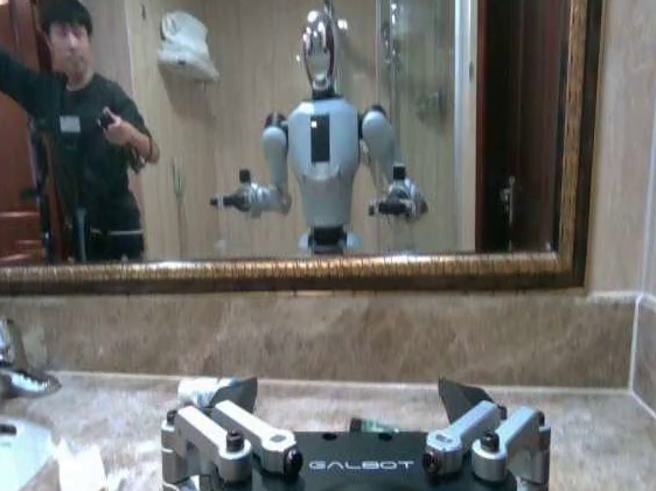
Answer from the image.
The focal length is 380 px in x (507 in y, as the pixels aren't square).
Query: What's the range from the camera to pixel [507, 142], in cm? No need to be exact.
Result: approx. 162 centimeters
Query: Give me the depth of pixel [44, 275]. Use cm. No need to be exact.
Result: approx. 77 centimeters
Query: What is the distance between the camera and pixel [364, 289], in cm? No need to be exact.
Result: approx. 67 centimeters
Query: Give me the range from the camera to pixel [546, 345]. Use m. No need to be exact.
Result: approx. 0.63 meters
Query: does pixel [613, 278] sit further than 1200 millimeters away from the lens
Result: no
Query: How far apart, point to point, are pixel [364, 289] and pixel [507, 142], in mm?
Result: approx. 1244 millimeters
